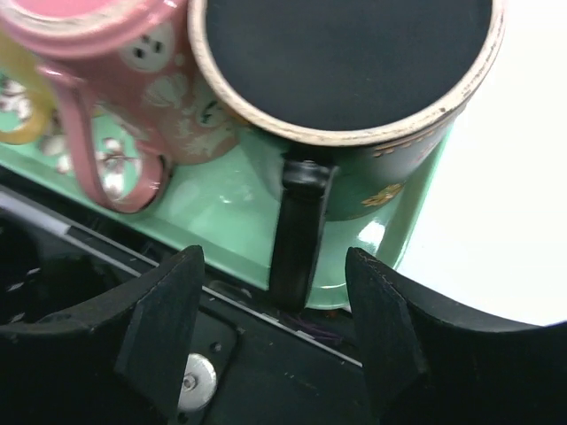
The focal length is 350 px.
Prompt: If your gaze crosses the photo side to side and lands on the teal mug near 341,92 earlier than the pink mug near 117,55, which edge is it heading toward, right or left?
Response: left

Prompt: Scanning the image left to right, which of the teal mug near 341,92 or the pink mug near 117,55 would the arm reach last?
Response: the teal mug

